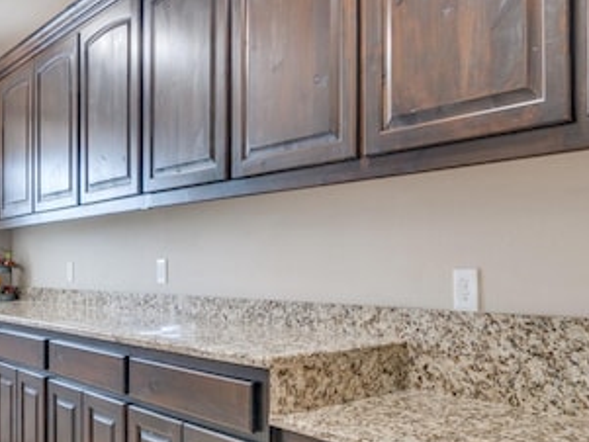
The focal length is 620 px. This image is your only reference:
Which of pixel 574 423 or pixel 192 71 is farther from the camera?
pixel 192 71

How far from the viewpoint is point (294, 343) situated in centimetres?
187

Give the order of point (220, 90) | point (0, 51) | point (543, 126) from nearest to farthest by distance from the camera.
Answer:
point (543, 126) → point (220, 90) → point (0, 51)

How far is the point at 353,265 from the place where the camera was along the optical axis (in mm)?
2196

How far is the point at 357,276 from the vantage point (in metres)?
2.18

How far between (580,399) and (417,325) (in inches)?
19.6

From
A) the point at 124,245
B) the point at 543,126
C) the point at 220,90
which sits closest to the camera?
the point at 543,126

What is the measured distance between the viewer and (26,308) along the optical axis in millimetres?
3449

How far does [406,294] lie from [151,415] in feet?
3.00

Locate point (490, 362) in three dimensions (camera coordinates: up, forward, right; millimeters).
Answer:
(-400, 1756, 538)

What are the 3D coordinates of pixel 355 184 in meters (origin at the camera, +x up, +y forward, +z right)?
(0.12, 2.24, 0.20)

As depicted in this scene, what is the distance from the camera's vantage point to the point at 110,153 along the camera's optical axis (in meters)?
2.79

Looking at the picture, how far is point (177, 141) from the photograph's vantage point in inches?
94.5

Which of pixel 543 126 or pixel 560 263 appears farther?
pixel 560 263

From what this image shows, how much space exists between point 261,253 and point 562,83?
4.61 ft

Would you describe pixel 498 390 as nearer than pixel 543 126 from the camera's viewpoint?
No

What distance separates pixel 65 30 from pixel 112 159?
2.79 ft

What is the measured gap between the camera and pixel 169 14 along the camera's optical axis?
2482mm

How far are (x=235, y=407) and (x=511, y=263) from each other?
868mm

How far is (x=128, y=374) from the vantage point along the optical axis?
2.06 m

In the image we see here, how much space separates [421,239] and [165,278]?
145 cm

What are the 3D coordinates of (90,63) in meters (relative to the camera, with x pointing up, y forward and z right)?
(0.74, 2.97, -0.97)

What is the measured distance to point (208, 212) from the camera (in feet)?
9.23
